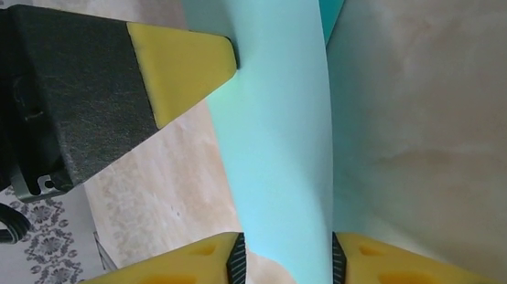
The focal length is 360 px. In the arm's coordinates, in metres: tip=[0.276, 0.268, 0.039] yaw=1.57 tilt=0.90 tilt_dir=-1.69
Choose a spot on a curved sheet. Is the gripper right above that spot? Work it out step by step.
Curved sheet: at (266, 91)
Going straight down, the gripper lands at: (360, 207)
Gap right in the image ≈ -0.042 m
Gap up in the image ≈ 0.028 m
Image right, in the arm's axes = (cos(yaw), sin(yaw)) = (cos(1.57), sin(1.57)) = (0.001, 1.000)
Image up, in the arm's axes = (-sin(yaw), cos(yaw)) = (-1.000, 0.001)
Move = gap right · image right + gap up · image up = -0.042 · (0.001, 1.000) + 0.028 · (-1.000, 0.001) = (-0.028, -0.042) m
New position = tip + move = (0.276, 0.268) + (-0.028, -0.042) = (0.248, 0.226) m
Length of the move = √((-0.028)² + (-0.042)²) = 0.050 m
Lined up (within 0.02 m)? 0.050 ≥ 0.02, so no
